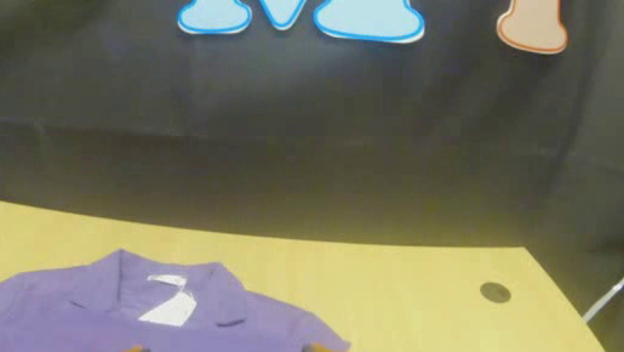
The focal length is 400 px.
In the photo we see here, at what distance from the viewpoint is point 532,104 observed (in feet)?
1.829

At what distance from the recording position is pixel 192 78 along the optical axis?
542 millimetres

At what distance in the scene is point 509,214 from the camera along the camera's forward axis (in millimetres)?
637

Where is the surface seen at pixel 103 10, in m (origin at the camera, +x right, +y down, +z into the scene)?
(-0.319, -0.306, 0.504)

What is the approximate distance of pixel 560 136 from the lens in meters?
0.579

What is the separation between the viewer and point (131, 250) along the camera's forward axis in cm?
53.1

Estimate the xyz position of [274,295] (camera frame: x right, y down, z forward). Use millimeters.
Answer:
(-44, 176, 482)

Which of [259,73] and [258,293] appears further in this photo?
[259,73]

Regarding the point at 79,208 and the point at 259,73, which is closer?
the point at 259,73

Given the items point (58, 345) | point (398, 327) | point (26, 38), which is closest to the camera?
point (58, 345)

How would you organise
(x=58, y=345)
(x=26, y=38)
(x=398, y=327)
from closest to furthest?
(x=58, y=345) → (x=398, y=327) → (x=26, y=38)

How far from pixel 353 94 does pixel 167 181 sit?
1.084ft

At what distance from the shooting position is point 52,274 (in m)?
0.417

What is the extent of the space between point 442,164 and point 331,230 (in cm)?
21.6

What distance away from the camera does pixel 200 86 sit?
0.546 metres

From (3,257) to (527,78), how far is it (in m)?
0.870

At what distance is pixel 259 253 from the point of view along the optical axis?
57.6cm

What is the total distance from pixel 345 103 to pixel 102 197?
1.468ft

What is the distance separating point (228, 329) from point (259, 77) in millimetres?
385

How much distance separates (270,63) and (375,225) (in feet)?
1.084

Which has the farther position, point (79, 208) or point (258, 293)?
point (79, 208)

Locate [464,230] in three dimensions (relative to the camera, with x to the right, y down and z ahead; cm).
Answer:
(27.2, 10.5, 64.5)

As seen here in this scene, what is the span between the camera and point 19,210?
0.574m
